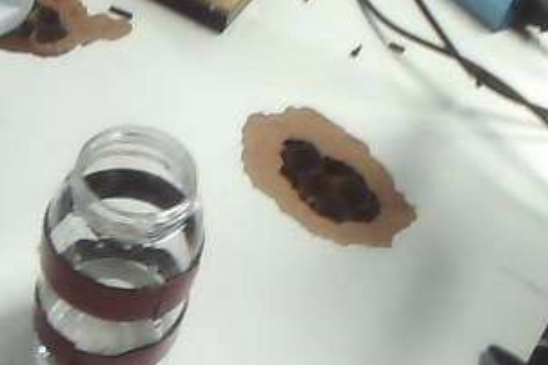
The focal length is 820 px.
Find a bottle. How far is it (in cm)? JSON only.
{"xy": [124, 218], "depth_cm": 28.2}
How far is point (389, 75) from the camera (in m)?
0.56
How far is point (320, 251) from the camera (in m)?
0.45
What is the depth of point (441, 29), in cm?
60.0
